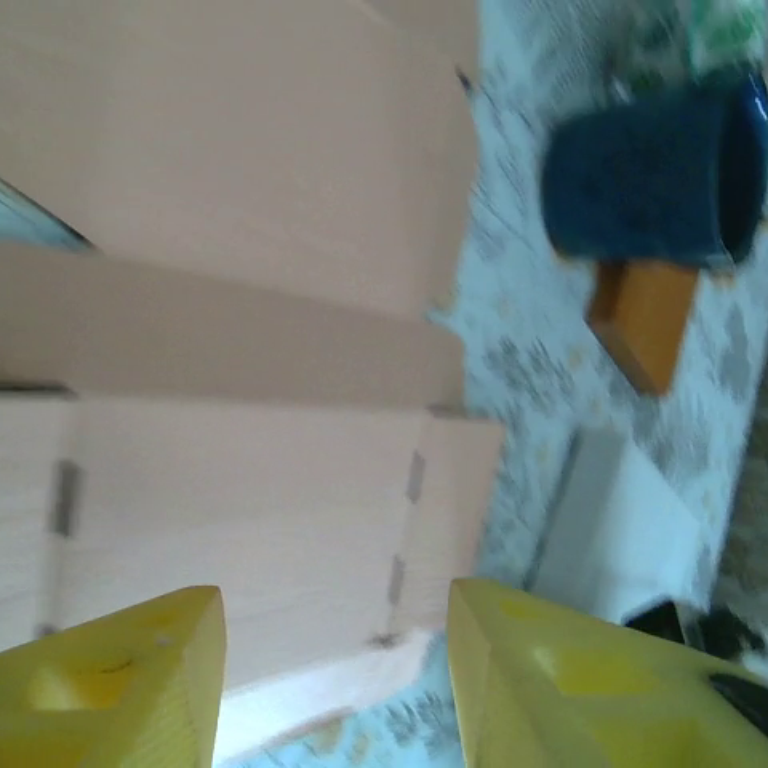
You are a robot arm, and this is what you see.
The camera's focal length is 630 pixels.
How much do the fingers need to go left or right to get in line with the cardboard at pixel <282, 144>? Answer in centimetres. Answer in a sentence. Centering the tool tip on the cardboard at pixel <282, 144> calls for a sideways translation of 1.7 cm to the left.
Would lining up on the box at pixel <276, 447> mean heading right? No
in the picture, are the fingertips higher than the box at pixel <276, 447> No.
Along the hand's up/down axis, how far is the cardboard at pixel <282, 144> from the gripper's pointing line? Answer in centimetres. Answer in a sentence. Measured in the wrist cam image, the cardboard at pixel <282, 144>'s vertical distance from the end effector's aim line is 5.3 cm up.
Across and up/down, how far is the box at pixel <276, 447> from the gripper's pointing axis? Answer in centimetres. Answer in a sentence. The gripper should go 2.0 cm to the left and 4.9 cm down.
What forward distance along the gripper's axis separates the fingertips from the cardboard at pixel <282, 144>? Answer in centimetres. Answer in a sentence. In the gripper's forward direction, the gap from the tips to the cardboard at pixel <282, 144> measures 16.0 cm.
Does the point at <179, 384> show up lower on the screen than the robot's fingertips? No.
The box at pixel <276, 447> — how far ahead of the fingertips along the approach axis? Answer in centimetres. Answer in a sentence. Measured along the approach axis, the fingertips are short of the box at pixel <276, 447> by 12.7 cm.
